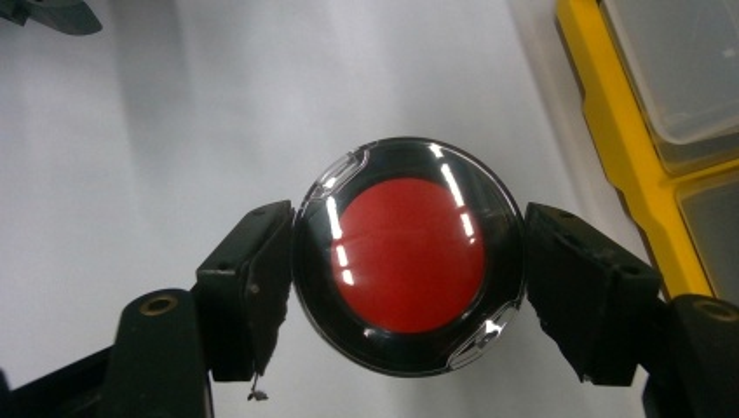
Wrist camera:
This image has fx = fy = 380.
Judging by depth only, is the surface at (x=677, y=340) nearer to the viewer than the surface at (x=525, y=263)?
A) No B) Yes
B
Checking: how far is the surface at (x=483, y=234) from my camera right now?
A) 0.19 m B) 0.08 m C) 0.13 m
B
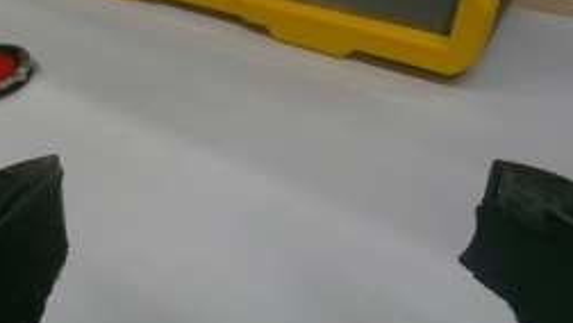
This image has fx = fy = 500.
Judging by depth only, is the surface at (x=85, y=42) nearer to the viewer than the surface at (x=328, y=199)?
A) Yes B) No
B
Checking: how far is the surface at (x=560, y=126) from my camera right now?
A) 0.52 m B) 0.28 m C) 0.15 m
B
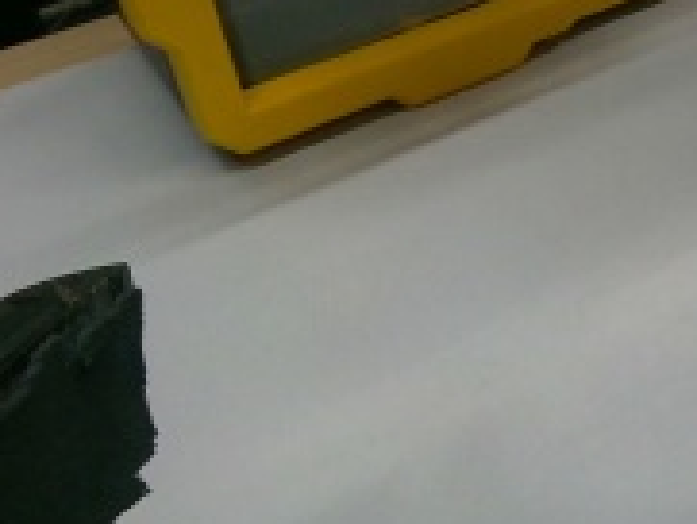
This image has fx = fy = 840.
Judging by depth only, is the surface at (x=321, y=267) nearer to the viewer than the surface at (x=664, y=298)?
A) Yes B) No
B
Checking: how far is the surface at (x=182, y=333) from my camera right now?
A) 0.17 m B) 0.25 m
B
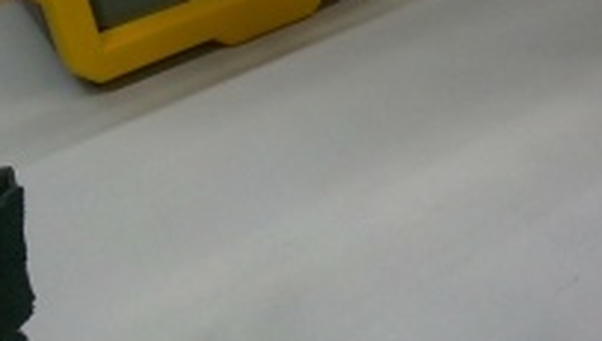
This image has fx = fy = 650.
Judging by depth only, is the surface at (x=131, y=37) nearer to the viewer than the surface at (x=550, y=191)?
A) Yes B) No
B
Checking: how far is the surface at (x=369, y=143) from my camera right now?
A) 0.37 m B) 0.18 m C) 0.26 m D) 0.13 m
C
